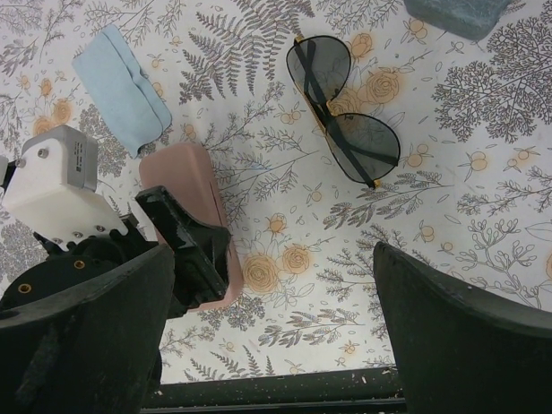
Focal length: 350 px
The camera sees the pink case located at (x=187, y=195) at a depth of 34cm.
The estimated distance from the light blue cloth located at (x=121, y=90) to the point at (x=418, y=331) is 39cm.
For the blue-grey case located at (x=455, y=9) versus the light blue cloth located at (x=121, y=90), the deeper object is the light blue cloth.
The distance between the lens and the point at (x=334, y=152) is 31cm.
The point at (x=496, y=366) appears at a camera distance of 7cm.
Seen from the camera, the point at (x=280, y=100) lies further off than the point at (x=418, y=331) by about 22cm.
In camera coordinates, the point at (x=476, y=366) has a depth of 7cm.
